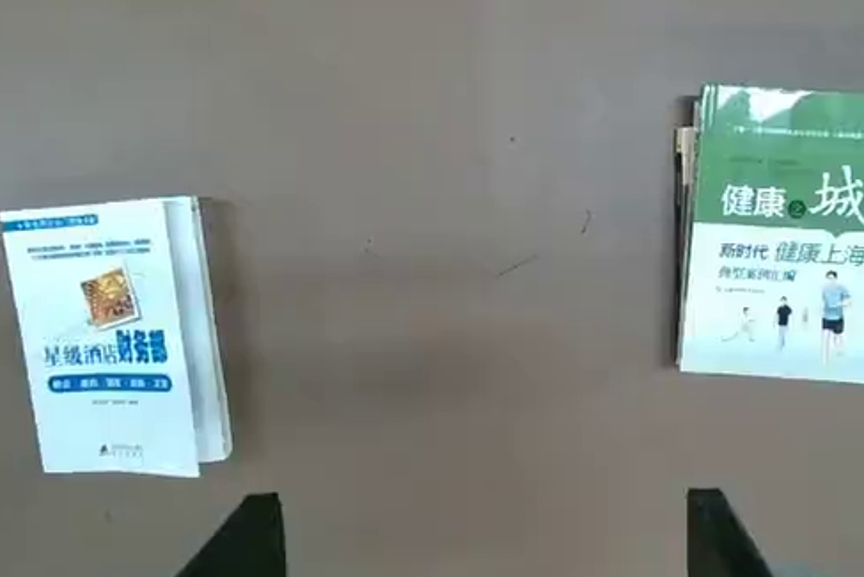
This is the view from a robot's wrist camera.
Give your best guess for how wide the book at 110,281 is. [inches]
6.5 inches

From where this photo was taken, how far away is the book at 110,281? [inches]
23.0 inches

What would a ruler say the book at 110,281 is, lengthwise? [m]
0.235 meters

